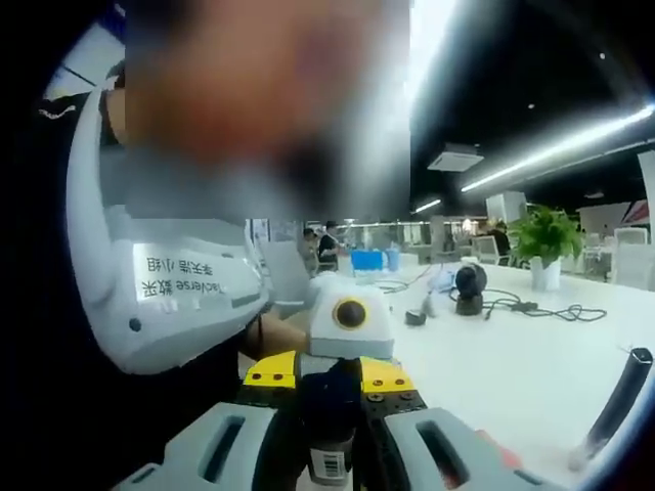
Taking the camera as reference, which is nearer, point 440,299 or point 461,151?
point 440,299

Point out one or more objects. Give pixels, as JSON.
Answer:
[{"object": "white vest", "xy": [175, 276]}, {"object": "potted plant", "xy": [543, 243]}]

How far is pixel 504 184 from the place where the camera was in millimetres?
3615

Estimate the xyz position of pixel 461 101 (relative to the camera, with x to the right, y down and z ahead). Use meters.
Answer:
(1.575, -1.933, 1.919)

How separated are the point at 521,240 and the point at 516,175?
4262 millimetres

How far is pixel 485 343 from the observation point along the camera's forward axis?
33.7 centimetres

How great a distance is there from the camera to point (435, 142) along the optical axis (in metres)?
3.069

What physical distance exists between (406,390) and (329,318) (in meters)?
0.125

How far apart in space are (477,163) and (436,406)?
4.581m

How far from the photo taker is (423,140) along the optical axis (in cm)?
308.1

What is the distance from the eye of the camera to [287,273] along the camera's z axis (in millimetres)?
1436

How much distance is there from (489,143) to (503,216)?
164.8cm

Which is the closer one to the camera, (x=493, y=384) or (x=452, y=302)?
(x=493, y=384)

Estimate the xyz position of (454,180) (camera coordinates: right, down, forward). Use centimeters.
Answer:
(273.2, -169.9, 431.6)

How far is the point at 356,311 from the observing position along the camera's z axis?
182 mm

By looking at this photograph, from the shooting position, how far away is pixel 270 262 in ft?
4.298

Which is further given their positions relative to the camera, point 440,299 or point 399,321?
point 440,299

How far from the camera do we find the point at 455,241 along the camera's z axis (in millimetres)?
4549
